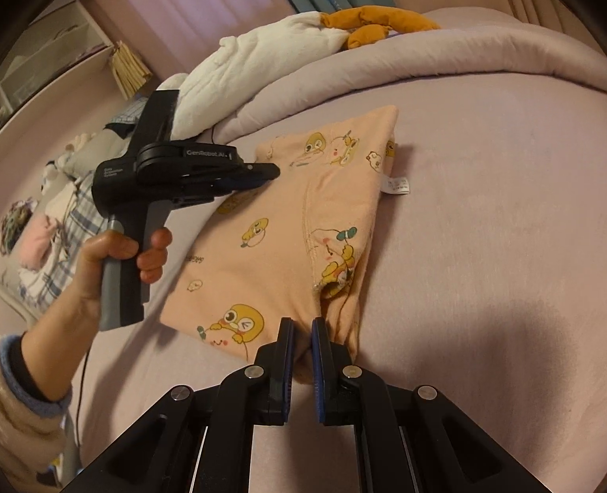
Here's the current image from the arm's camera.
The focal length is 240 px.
Checking pixel (392, 189) against pixel (309, 321), the one with less depth is pixel (309, 321).
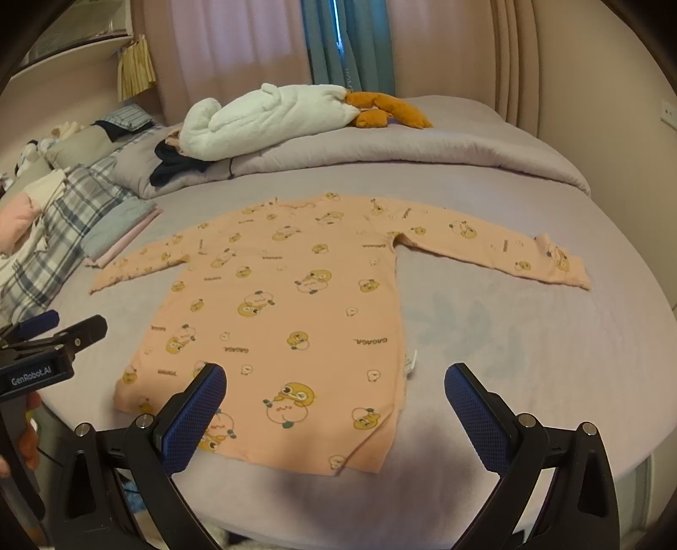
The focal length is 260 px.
Checking pixel (436, 270) against pixel (261, 484), the one with less depth is pixel (261, 484).
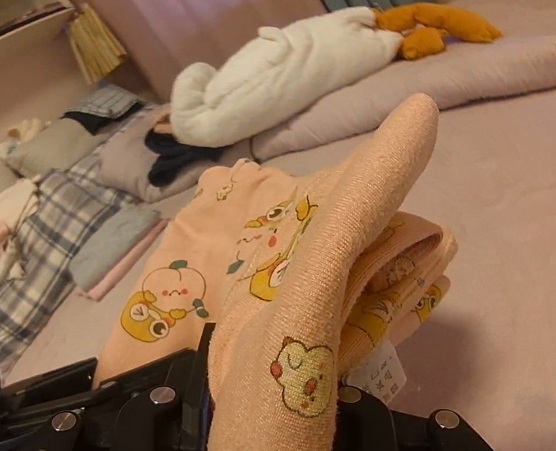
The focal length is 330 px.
Checking pixel (245, 194) against pixel (164, 78), the one with less depth is pixel (245, 194).
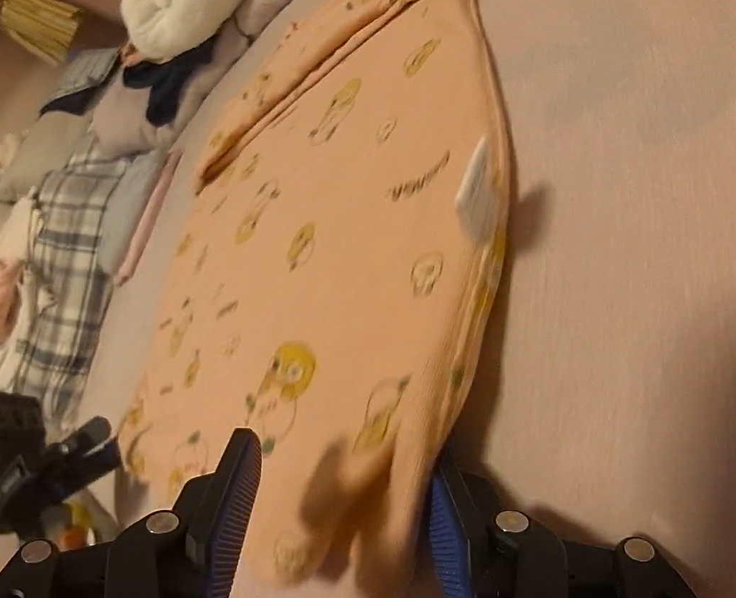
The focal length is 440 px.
Checking pixel (697, 480) against pixel (130, 130), the one with less depth is pixel (697, 480).
